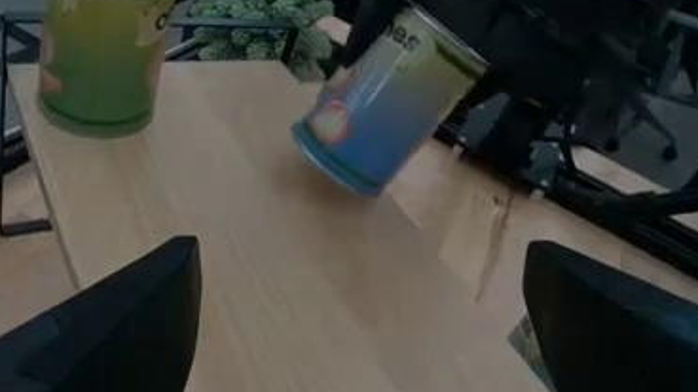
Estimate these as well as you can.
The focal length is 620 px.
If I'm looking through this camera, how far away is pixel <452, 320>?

337 millimeters.

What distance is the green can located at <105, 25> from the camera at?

302 millimeters.

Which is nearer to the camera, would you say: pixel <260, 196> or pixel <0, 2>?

Pixel <260, 196>.

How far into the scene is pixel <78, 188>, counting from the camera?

307 millimeters.

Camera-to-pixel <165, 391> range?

88 millimeters.

